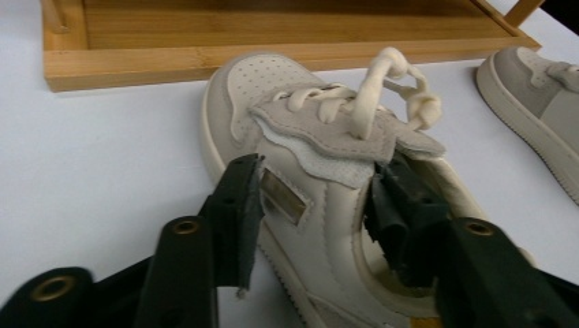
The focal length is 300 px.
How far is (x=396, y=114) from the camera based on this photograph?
216mm

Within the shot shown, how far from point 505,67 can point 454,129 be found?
0.08m

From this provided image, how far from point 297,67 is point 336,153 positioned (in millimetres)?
76

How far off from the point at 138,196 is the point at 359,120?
0.342 feet

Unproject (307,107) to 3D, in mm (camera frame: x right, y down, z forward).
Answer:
(6, -19, 101)

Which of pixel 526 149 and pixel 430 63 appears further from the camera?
pixel 430 63

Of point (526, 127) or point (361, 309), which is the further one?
point (526, 127)

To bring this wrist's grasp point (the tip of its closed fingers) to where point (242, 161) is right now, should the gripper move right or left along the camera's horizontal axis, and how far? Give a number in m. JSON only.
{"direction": "left", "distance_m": 0.024}

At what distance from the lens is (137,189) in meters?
0.13

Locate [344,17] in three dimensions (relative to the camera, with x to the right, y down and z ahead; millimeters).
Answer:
(50, -132, 266)

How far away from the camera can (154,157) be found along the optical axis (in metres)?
0.14

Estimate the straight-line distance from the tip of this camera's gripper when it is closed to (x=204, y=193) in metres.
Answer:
0.06

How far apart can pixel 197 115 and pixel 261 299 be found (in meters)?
0.10

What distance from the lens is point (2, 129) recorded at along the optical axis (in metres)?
0.13

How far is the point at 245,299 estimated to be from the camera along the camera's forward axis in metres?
0.12

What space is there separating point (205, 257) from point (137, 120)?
0.12 metres

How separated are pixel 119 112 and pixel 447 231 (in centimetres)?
15.7

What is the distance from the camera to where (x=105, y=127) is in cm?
14.7

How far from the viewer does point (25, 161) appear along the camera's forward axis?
0.13m

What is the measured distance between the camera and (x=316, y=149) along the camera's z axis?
100 mm

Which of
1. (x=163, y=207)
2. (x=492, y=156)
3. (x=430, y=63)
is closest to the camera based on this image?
(x=163, y=207)

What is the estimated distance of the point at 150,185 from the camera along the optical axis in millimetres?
137

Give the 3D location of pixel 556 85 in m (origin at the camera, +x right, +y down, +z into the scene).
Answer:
(0.198, -0.059, 0.218)

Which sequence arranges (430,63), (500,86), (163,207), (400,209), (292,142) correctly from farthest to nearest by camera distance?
(430,63) > (500,86) > (163,207) > (292,142) > (400,209)

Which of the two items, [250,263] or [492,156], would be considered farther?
[492,156]

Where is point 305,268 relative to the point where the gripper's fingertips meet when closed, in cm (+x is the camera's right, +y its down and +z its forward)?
(-0.4, 2.9, -1.1)

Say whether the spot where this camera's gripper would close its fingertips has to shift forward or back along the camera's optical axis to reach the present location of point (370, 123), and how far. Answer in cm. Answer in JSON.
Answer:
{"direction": "back", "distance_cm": 3.2}
